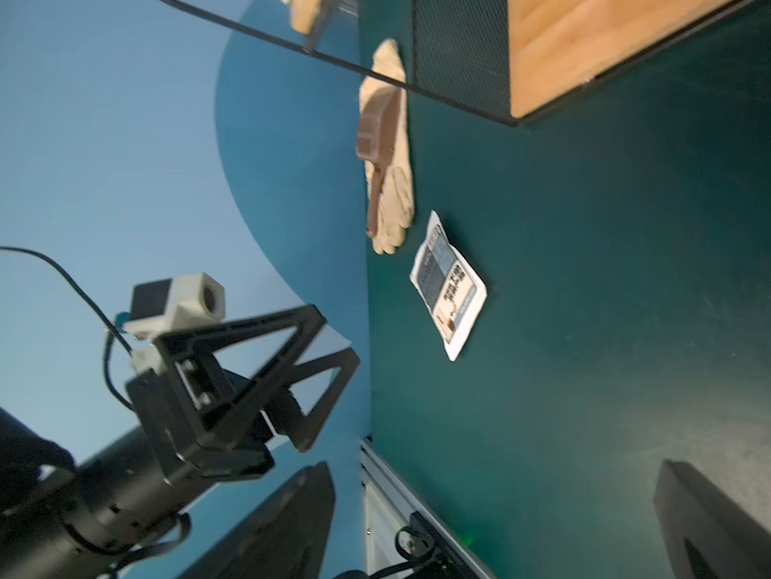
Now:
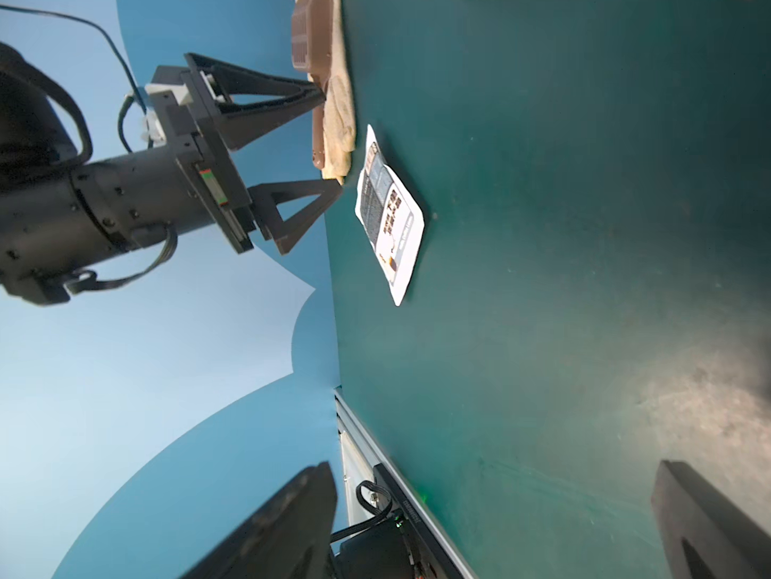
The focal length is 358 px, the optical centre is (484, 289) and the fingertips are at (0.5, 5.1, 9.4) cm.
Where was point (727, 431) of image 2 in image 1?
[746, 455]
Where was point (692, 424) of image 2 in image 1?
[721, 452]
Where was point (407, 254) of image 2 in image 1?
[466, 318]
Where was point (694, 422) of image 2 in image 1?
[722, 450]
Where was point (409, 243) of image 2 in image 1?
[470, 309]
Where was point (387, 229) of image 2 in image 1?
[447, 296]
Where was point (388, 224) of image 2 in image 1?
[449, 292]
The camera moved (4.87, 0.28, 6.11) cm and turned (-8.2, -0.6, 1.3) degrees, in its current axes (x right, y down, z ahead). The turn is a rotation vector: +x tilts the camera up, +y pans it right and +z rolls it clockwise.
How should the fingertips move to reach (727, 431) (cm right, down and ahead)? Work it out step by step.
Match in image 1: (746, 455)
Lens distortion: small, but non-square pixels can throw off triangulation
Depth ≈ 11.8 cm
Right of the camera ≈ 8.0 cm
Down from the camera ≈ 4.4 cm
Offset = (right, down, depth) - fingertips = (8.0, 4.4, 11.8) - (0.5, 5.1, 9.4) = (7.5, -0.7, 2.4) cm
If I closed now, would that point be between the fingertips? no
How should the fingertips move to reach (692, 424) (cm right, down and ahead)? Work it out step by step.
Match in image 1: (721, 452)
Lens distortion: small, but non-square pixels can throw off triangulation
Depth ≈ 12.7 cm
Right of the camera ≈ 7.4 cm
Down from the camera ≈ 4.5 cm
Offset = (right, down, depth) - fingertips = (7.4, 4.5, 12.7) - (0.5, 5.1, 9.4) = (6.9, -0.6, 3.3) cm
If I closed now, would that point be between the fingertips? no
